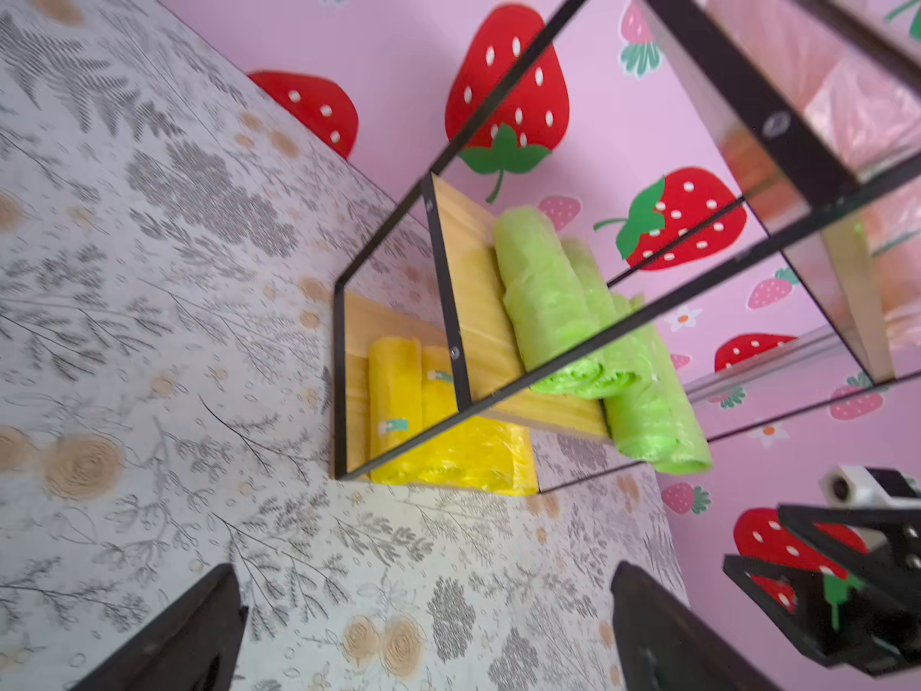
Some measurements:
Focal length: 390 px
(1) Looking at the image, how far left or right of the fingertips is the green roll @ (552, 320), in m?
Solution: From here, 0.079 m right.
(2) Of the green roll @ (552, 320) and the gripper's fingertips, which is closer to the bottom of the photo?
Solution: The gripper's fingertips are closer to the bottom edge than the green roll @ (552, 320).
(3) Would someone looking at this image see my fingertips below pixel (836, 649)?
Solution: No.
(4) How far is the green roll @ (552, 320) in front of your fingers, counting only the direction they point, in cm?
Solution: Approximately 17.7 cm.
